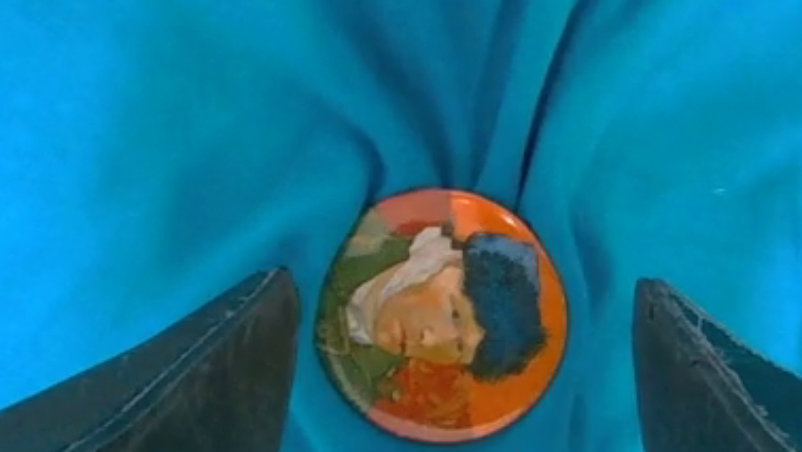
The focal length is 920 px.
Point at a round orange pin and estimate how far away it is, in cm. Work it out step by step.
Pixel: (444, 300)
Edges: (383, 428), (504, 211)
Apparent span = sqrt((504 - 383)**2 + (428 - 211)**2) = 248 px
True span ~ 4.4 cm
Distance = focal length * true span / apparent span = 920 * 4.4 / 248 = 16.3 cm
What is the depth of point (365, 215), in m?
0.156
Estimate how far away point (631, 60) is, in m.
0.158
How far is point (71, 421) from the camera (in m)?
0.085
